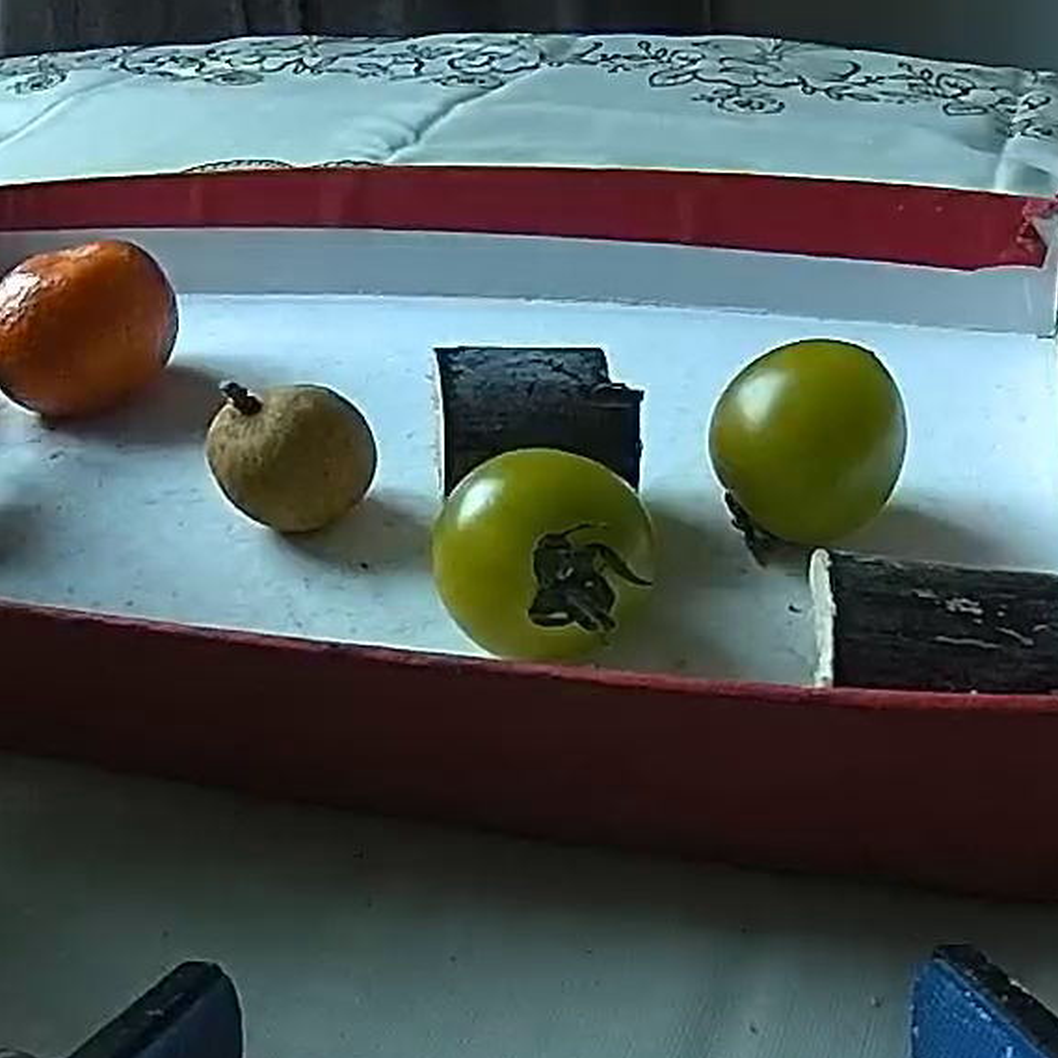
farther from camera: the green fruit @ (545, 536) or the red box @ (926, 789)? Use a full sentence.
Checking the green fruit @ (545, 536) against the red box @ (926, 789), the farther from the camera turns out to be the green fruit.
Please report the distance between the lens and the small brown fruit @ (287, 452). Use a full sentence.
The camera is separated from the small brown fruit @ (287, 452) by 9.6 inches.
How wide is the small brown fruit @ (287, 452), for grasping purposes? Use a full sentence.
The physical width of the small brown fruit @ (287, 452) comes out to 1.2 inches.
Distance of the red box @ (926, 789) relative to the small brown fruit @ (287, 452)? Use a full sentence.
The straight-line distance between the small brown fruit @ (287, 452) and the red box @ (926, 789) is 5.2 inches.
